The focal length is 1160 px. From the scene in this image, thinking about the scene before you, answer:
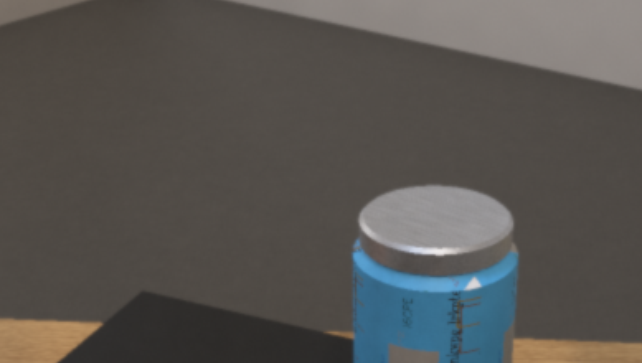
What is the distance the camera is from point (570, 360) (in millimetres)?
729

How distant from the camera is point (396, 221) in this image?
57.0 centimetres

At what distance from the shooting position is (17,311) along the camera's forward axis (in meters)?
2.16

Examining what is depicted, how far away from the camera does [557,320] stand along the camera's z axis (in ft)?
6.87

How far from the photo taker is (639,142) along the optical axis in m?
2.83

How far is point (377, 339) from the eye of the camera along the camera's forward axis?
1.878 ft

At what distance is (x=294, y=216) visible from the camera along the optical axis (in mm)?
2505

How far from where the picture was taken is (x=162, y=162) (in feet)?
9.18

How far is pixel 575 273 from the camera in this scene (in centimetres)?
225.4
